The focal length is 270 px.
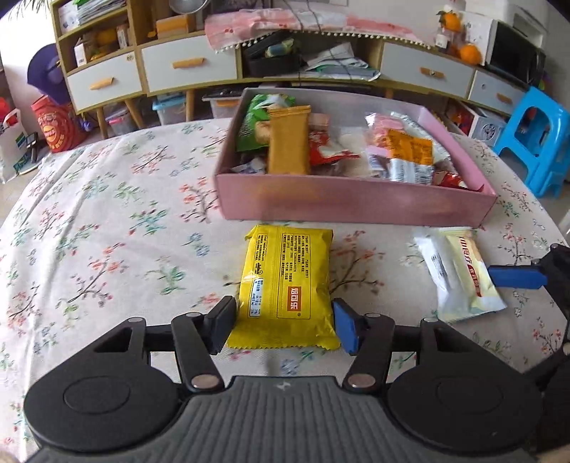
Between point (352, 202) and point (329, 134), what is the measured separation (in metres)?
0.15

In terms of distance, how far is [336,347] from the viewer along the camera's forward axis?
0.14 m

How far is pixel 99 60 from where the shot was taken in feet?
2.17

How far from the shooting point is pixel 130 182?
9.59 inches

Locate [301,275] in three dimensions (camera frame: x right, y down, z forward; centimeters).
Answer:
(1.1, 1.9, 14.8)

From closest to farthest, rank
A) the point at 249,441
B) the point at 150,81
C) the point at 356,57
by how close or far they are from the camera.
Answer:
the point at 249,441 < the point at 150,81 < the point at 356,57

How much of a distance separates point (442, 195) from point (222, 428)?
0.696 feet

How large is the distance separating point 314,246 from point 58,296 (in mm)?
209

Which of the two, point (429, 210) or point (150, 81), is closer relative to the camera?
point (429, 210)

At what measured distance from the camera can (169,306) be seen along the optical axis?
16.1 centimetres

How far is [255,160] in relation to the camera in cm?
22.3

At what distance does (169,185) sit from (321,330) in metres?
0.20

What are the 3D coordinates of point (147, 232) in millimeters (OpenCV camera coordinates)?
(-112, -8, 201)

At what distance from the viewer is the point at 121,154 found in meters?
0.28

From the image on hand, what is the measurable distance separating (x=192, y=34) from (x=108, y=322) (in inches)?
37.86

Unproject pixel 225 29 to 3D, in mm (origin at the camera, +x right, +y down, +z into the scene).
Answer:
(-195, -730, 678)

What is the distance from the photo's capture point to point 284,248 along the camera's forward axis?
0.16 meters

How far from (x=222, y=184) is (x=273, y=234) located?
5.4cm

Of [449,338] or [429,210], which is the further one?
[429,210]

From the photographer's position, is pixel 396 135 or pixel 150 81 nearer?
pixel 396 135

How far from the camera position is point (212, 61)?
771mm

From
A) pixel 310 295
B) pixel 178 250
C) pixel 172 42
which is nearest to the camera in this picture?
pixel 310 295

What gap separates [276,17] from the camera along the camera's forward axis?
68.5 cm
